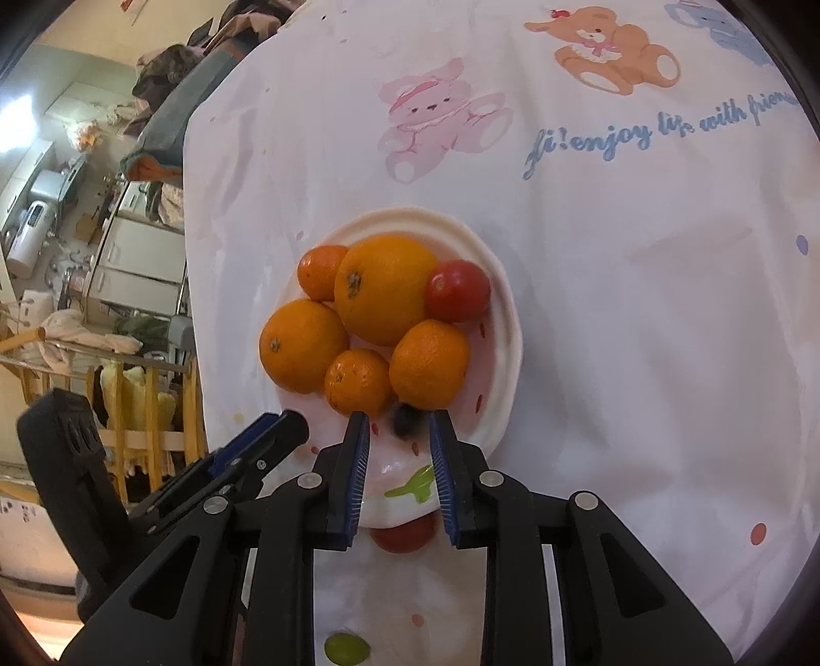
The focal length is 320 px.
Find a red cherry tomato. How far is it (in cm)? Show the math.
Position in the image: (456, 294)
Edges: (425, 291), (490, 291)
Apparent size = 490 - 425 = 65 px
Real size ~ 3.0 cm
Depth = focal length * real size / apparent size = 320 * 3.0 / 65 = 14.8 cm
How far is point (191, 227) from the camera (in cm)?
35.1
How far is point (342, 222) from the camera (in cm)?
23.7
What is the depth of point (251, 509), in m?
0.07
